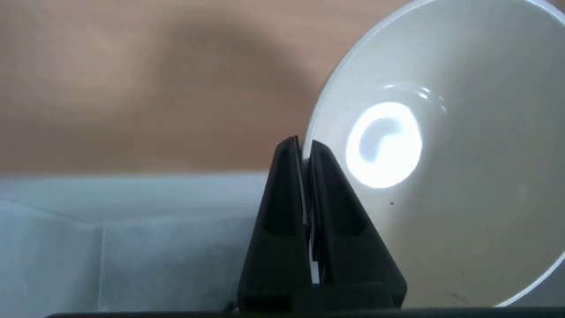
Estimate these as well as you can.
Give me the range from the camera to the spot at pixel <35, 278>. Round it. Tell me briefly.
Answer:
Its depth is about 17 inches.
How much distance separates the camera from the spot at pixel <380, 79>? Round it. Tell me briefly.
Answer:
The depth is 5 inches.
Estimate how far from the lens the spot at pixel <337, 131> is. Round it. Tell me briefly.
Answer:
6 inches, roughly.
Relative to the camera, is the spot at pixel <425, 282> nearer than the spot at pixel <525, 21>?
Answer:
No
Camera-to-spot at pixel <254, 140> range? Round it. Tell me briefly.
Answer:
8 inches from the camera.
